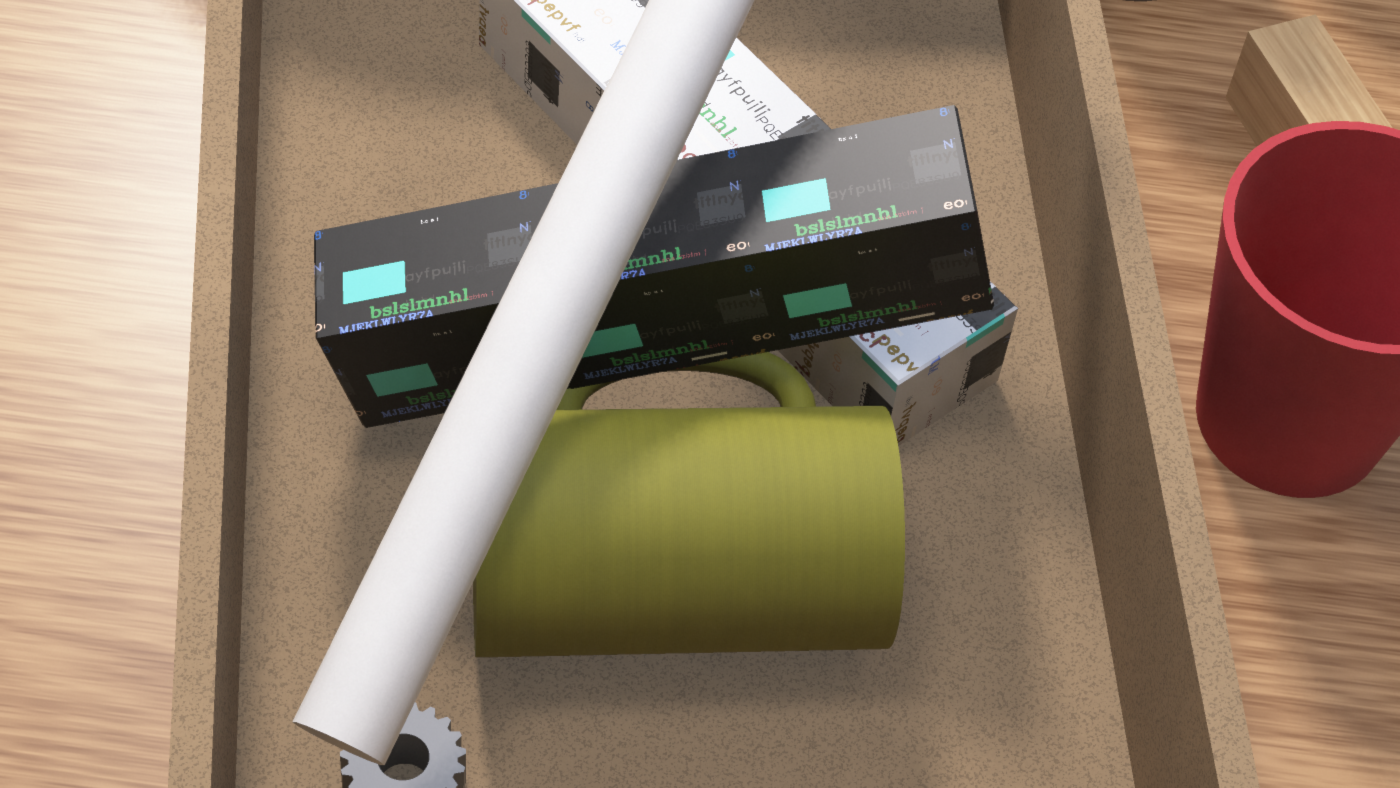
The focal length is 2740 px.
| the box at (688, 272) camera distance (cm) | 72.4 |
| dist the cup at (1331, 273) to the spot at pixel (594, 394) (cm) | 22.0 |
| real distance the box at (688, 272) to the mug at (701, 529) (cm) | 7.0 |
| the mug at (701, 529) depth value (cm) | 70.5 |
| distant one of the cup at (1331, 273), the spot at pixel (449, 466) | cup at (1331, 273) |
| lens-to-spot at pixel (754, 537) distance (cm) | 70.7 |
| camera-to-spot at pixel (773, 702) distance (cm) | 74.7 |
